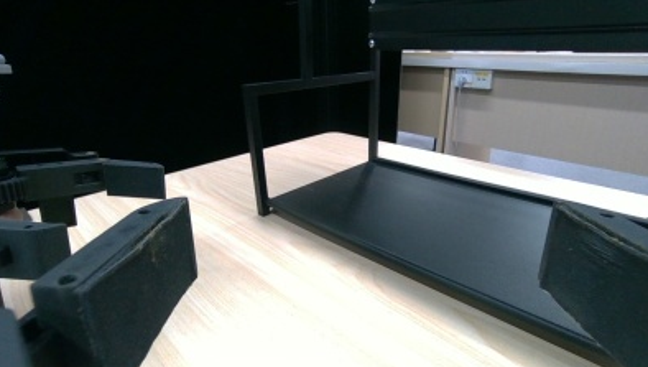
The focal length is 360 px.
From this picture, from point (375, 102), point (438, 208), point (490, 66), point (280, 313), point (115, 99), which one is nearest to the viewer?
point (280, 313)

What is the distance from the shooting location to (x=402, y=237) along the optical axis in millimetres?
311

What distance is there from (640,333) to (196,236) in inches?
13.36

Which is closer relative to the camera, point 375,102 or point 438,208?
point 438,208

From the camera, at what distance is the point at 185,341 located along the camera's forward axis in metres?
0.226

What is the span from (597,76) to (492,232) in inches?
54.62

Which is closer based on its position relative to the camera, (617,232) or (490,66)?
(617,232)

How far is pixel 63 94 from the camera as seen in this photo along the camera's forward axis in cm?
105.6

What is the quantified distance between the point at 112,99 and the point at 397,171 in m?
1.062

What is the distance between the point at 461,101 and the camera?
1.731m

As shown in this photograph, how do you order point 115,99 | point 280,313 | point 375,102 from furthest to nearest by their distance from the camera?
point 115,99 → point 375,102 → point 280,313

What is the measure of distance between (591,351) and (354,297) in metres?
0.145

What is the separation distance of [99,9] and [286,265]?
1.144 metres

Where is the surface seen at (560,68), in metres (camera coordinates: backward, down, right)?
(-1.370, -0.451, 0.924)

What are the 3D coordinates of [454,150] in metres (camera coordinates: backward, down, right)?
(-1.822, -0.169, 0.672)

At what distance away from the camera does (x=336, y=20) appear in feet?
4.610

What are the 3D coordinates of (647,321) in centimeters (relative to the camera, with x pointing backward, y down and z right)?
(-6.4, 2.5, 5.9)

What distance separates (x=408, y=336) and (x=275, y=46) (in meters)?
1.503

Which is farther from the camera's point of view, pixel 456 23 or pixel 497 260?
pixel 456 23

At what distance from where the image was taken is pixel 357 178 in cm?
44.2

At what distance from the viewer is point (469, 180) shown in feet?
1.349

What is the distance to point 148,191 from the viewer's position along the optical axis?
251 mm

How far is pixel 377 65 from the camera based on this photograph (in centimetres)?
45.8
